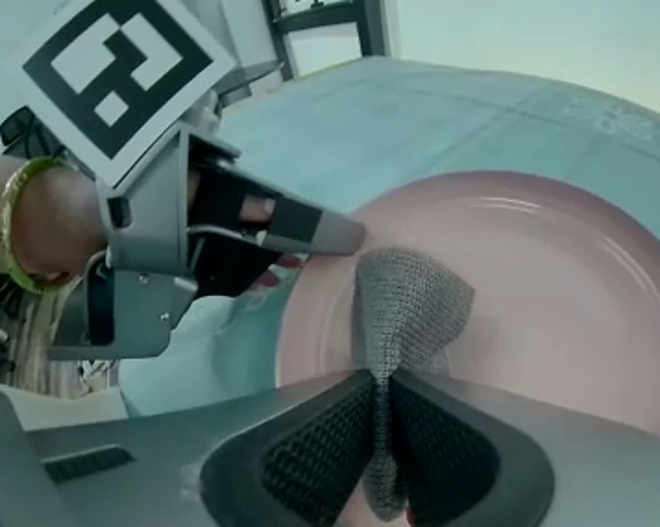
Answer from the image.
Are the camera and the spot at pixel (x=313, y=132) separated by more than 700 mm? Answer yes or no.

no

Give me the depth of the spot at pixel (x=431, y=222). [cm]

20.5 cm

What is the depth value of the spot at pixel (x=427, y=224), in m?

0.206 m

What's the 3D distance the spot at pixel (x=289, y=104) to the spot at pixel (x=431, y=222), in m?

0.479 m

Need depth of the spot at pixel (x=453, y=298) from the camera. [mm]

120 mm

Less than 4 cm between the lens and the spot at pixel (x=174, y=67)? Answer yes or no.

no

